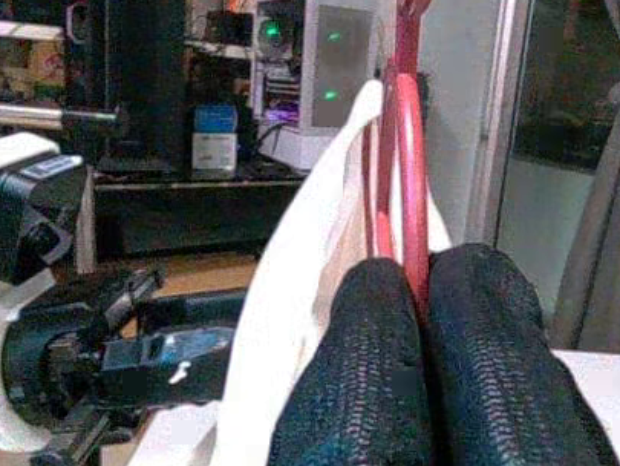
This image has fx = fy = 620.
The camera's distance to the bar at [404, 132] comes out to 9.7 cm.
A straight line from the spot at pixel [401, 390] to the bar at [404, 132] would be 4.8 cm long.
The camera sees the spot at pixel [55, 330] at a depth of 23.8 cm.
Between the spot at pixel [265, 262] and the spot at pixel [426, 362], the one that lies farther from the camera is the spot at pixel [265, 262].
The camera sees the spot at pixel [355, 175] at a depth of 16.1 cm.
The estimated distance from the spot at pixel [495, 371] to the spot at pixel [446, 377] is 0.7 cm.
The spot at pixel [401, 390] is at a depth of 6.3 cm.
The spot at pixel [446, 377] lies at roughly 6.9 cm from the camera.
